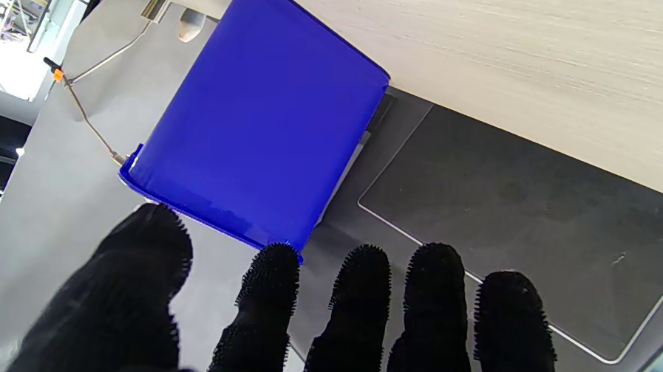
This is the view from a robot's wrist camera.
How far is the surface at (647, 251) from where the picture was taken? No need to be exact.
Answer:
41 centimetres
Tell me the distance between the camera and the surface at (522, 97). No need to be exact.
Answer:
33 centimetres
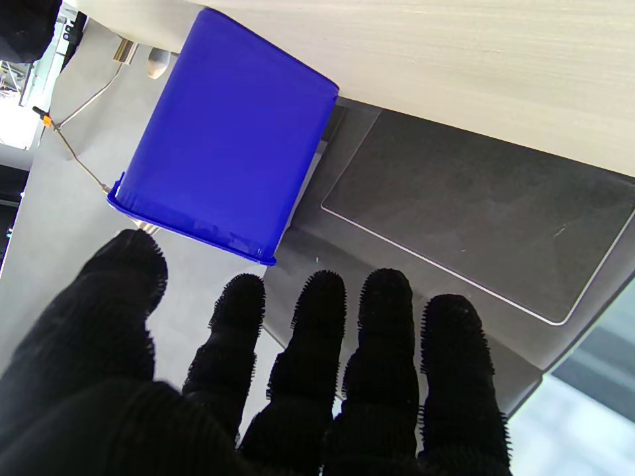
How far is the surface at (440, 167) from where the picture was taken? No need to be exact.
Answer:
50 centimetres
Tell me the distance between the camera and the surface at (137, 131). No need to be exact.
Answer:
80 centimetres
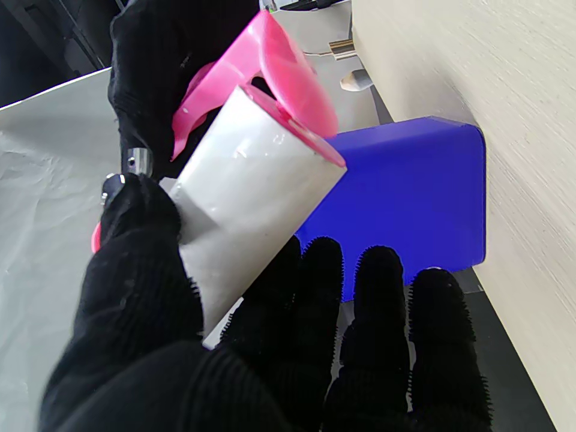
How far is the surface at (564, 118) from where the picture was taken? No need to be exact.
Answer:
27 centimetres
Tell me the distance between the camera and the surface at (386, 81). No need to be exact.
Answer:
67 centimetres
